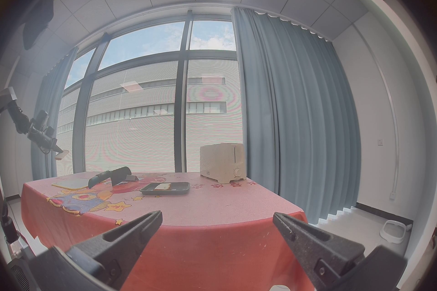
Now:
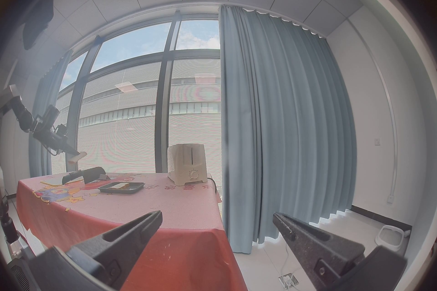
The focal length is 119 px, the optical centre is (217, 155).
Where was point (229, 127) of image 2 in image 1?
[251, 127]
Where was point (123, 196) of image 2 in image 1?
[176, 197]
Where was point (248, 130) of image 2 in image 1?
[268, 130]
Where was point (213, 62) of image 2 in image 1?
[229, 63]
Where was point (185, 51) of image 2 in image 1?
[198, 51]
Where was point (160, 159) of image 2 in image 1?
[179, 158]
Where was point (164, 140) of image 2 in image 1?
[182, 140]
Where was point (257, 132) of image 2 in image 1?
[275, 132]
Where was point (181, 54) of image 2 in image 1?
[195, 54]
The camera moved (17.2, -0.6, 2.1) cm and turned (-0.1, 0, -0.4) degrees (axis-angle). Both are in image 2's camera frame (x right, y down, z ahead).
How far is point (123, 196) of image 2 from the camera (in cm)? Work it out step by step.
Same point in image 1: (176, 197)
Lens distortion: too large to triangulate
Depth ~ 29.5 cm
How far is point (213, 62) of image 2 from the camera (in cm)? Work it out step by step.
Same point in image 1: (229, 63)
Lens distortion: too large to triangulate
Depth ~ 105.2 cm
